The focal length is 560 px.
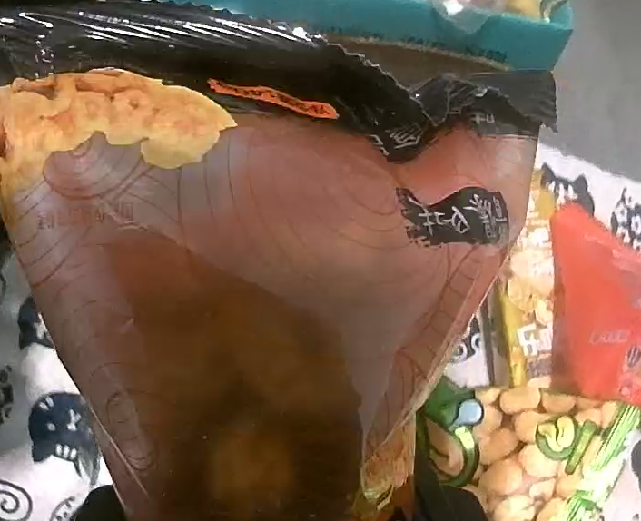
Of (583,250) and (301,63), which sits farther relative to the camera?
(583,250)

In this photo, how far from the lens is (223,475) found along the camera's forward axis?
0.072 m

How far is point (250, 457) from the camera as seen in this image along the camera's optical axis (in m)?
0.071

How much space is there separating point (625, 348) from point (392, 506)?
15.2 cm

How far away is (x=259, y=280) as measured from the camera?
0.218 ft

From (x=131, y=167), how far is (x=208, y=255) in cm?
1.4

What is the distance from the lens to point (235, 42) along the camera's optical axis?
0.233 ft

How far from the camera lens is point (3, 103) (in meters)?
0.063

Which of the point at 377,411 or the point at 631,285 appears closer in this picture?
the point at 377,411

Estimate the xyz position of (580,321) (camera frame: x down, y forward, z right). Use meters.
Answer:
(0.023, 0.210, 0.106)

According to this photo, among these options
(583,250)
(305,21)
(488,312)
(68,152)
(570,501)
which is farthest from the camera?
(305,21)

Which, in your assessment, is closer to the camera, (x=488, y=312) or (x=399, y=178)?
(x=399, y=178)

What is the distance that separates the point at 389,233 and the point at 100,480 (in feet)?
0.653

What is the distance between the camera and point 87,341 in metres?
0.066

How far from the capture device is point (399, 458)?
0.084m

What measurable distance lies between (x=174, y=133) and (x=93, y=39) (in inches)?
0.79

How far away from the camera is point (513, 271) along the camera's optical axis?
0.795ft

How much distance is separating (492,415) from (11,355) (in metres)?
0.209

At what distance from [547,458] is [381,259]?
5.46 inches

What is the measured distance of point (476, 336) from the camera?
0.263 meters

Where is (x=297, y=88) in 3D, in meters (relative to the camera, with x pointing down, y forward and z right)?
(-0.023, 0.073, -0.003)

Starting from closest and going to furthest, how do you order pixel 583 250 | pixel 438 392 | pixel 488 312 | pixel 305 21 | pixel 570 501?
pixel 570 501 < pixel 438 392 < pixel 583 250 < pixel 488 312 < pixel 305 21

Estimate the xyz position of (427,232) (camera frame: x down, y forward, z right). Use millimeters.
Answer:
(-4, 75, 14)
